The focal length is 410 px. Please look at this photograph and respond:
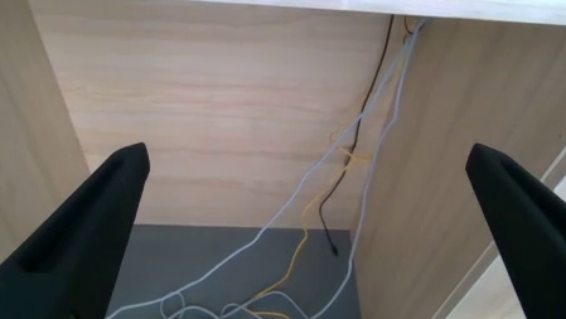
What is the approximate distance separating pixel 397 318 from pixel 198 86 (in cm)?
66.9

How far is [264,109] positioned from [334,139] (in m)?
0.200

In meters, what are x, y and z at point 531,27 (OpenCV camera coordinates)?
(0.301, -0.159, 0.524)

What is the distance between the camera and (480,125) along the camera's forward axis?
0.620m

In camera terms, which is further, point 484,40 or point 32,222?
point 32,222

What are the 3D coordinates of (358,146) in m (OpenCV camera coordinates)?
(0.194, -0.030, 1.090)

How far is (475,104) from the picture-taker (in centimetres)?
63.7

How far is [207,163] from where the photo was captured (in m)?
1.136

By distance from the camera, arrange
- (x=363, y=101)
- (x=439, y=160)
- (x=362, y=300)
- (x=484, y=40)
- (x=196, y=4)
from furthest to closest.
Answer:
(x=362, y=300)
(x=363, y=101)
(x=196, y=4)
(x=439, y=160)
(x=484, y=40)

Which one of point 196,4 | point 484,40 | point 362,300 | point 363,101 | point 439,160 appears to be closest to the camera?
point 484,40

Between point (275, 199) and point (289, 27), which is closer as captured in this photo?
point (289, 27)

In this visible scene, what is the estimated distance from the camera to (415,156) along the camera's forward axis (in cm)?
84.6

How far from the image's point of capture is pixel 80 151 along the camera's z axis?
42.45 inches

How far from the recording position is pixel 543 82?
0.491 m

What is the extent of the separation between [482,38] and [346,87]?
1.228 feet

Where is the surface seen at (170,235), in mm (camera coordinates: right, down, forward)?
(-340, 233, 1295)

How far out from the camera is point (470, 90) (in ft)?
2.154

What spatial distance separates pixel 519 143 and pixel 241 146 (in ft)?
2.294

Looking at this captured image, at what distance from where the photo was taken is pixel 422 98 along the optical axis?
32.32 inches

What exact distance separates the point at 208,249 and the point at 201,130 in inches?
15.78

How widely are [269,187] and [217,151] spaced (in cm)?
19.0

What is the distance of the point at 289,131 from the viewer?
1.067 meters
